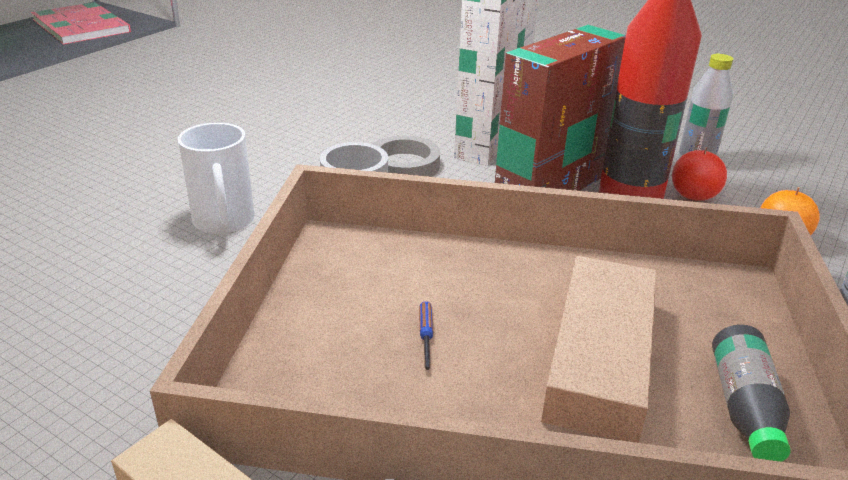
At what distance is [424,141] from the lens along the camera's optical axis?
1.102 metres

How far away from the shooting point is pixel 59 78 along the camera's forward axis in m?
1.339

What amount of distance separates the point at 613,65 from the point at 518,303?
0.360 m

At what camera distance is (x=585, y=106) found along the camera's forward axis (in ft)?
3.123

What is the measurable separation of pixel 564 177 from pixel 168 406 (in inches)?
23.53

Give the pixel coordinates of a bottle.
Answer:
(753, 390)

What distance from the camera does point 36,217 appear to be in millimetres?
945

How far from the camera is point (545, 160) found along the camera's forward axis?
3.072 feet

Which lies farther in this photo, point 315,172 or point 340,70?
point 340,70

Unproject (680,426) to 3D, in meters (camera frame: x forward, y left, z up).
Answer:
(0.670, -0.233, -0.169)

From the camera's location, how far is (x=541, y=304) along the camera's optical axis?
0.814m

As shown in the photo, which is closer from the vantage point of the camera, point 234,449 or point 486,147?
point 234,449

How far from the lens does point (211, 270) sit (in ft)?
2.814

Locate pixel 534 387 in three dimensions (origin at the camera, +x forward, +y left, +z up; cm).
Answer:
(70.7, -10.6, -14.1)

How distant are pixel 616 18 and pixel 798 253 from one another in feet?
3.516

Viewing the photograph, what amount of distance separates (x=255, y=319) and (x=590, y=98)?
0.506 m

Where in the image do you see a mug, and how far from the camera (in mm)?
(217,177), 853 mm

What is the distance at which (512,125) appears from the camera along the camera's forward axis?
36.59 inches
